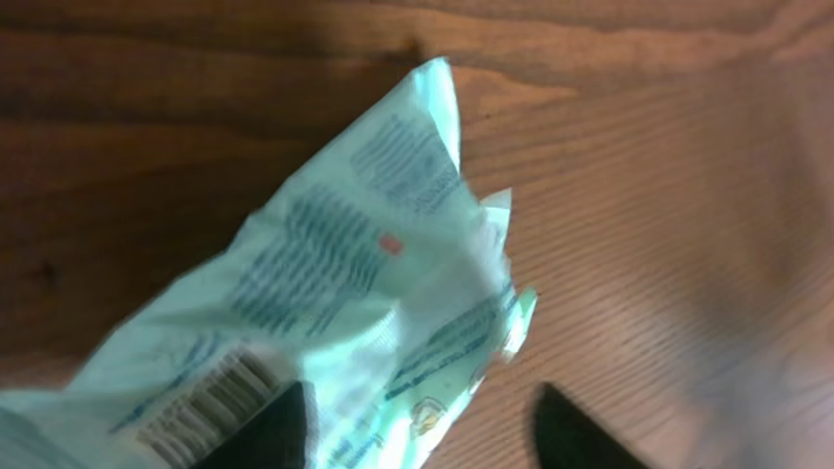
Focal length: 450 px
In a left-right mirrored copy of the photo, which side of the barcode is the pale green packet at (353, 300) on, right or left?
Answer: left
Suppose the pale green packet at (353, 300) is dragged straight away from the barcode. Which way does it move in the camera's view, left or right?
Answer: right
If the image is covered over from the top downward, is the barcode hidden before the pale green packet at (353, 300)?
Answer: no
